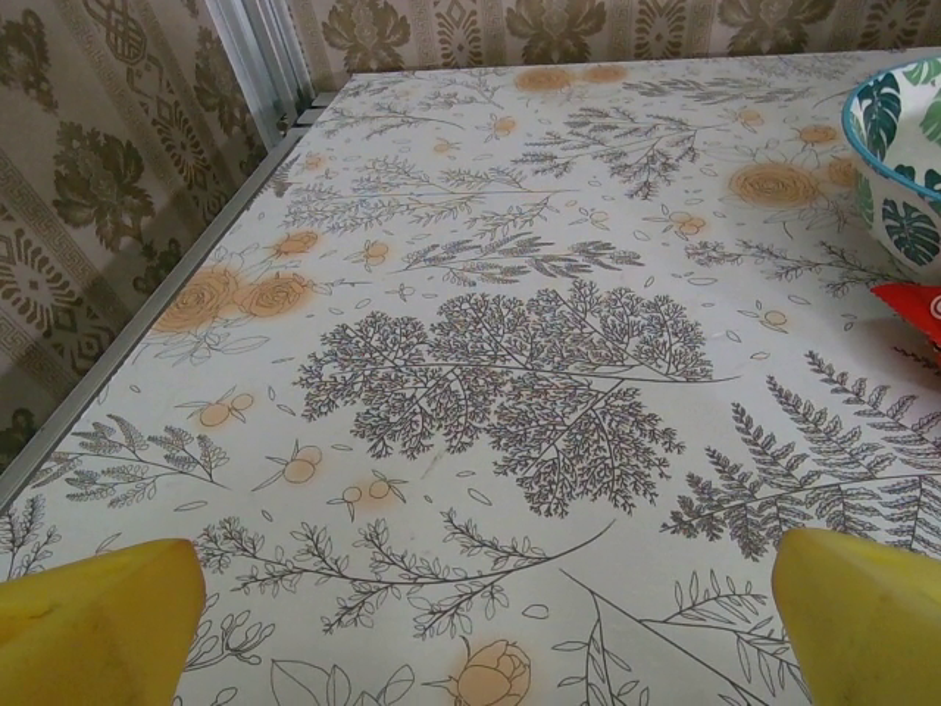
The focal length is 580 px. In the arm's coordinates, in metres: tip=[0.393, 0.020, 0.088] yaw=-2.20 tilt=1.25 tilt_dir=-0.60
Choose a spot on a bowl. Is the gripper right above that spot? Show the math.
Bowl: pixel (893, 111)
Spot straight below the gripper: (517, 691)
Gap right in the image ≈ 0.163 m
Gap up in the image ≈ 0.183 m
Image right, in the arm's axes = (cos(yaw), sin(yaw)) = (cos(-2.20), sin(-2.20)) = (-0.589, -0.808)
Image up, in the arm's axes = (-sin(yaw), cos(yaw)) = (0.808, -0.589)
Move = gap right · image right + gap up · image up = 0.163 · (-0.589, -0.808) + 0.183 · (0.808, -0.589) = (0.052, -0.239) m
New position = tip + move = (0.393, 0.020) + (0.052, -0.239) = (0.445, -0.219) m
Distance to move = √(0.052² + (-0.239)²) = 0.245 m
Lined up (within 0.02 m)? 0.245 ≥ 0.02, so no
